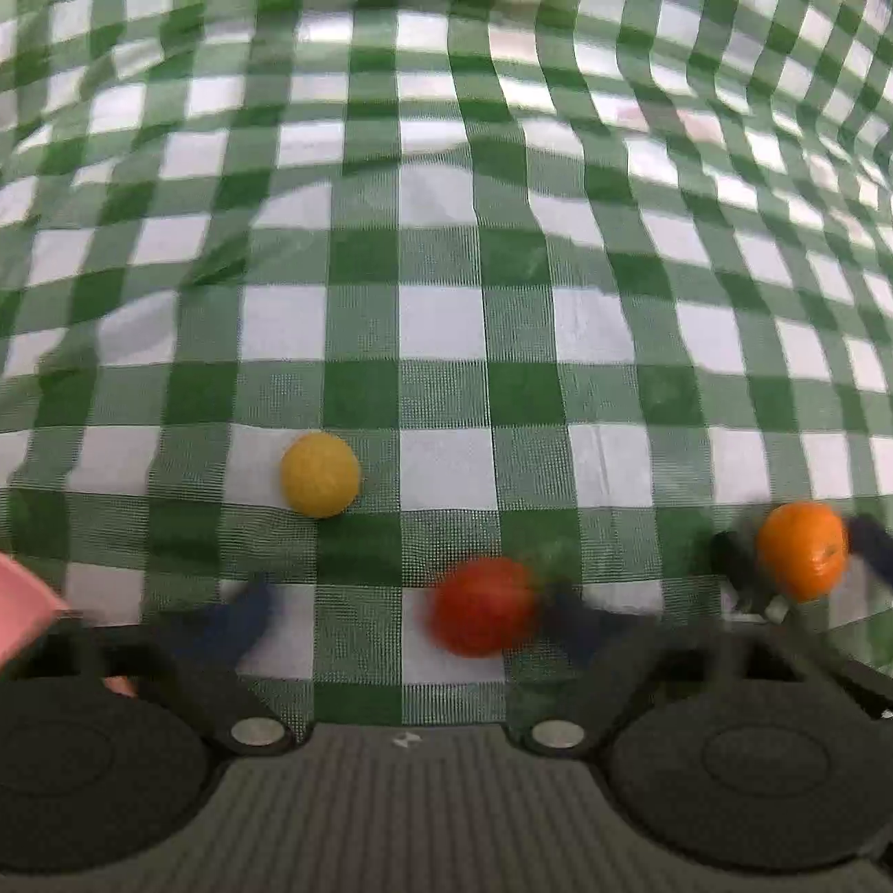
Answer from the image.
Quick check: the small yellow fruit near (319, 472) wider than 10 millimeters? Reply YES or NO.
YES
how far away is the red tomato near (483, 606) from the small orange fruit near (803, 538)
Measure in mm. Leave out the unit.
122
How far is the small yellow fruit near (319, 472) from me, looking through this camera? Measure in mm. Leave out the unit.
160
